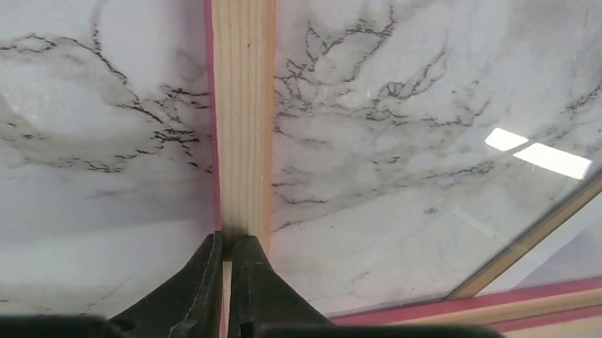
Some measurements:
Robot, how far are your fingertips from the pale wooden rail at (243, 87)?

Something like 54 millimetres.

